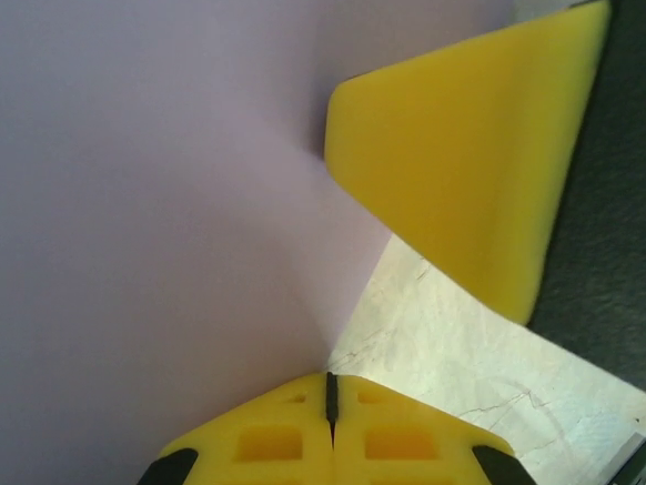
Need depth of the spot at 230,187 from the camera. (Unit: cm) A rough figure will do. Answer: roughly 7 centimeters
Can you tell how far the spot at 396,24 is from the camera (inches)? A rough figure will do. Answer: roughly 3 inches
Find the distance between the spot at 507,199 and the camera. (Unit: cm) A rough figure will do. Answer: roughly 5 centimeters
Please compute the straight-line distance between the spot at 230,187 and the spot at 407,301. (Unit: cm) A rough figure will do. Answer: roughly 5 centimeters
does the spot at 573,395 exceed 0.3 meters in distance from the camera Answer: no
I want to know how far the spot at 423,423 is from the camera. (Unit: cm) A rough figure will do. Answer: roughly 7 centimeters
